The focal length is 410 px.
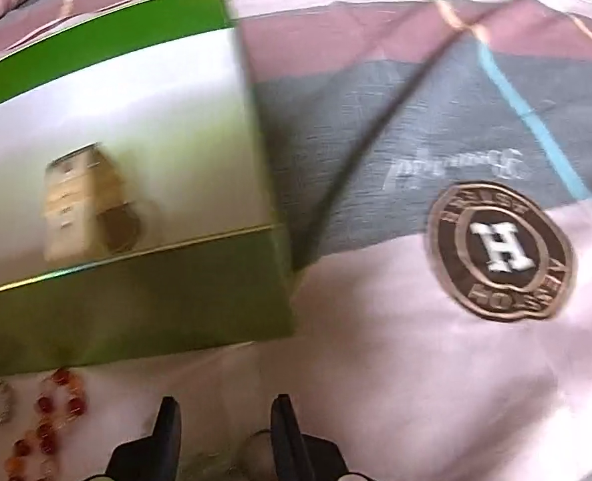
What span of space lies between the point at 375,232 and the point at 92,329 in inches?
5.17

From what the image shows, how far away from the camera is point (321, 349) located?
0.531ft

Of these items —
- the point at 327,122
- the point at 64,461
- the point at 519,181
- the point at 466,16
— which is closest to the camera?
the point at 64,461

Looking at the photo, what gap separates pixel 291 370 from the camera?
157 mm

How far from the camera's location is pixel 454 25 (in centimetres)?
31.7

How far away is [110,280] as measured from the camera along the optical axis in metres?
0.111

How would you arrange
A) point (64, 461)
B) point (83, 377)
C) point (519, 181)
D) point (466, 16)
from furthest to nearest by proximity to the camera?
point (466, 16) > point (519, 181) > point (83, 377) > point (64, 461)

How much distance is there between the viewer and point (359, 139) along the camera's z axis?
0.756ft

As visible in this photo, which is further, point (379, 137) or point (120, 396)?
point (379, 137)

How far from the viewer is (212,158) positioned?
229 mm

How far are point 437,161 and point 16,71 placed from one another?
11.04 inches

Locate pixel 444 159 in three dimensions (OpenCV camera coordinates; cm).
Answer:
(8.3, -4.7, 21.8)

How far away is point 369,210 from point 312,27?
8.10 inches

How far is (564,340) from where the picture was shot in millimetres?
154

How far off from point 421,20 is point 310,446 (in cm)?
35.0

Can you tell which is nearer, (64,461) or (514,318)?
(64,461)

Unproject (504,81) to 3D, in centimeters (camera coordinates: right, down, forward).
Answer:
(15.9, -12.3, 26.6)

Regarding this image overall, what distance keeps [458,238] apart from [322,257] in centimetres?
6.8

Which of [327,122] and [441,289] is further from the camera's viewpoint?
[327,122]

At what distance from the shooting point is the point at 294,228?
197 mm

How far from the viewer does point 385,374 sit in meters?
0.154

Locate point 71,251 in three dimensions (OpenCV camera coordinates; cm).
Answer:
(-7.9, 0.2, 13.0)

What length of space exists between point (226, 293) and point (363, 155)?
0.124 m
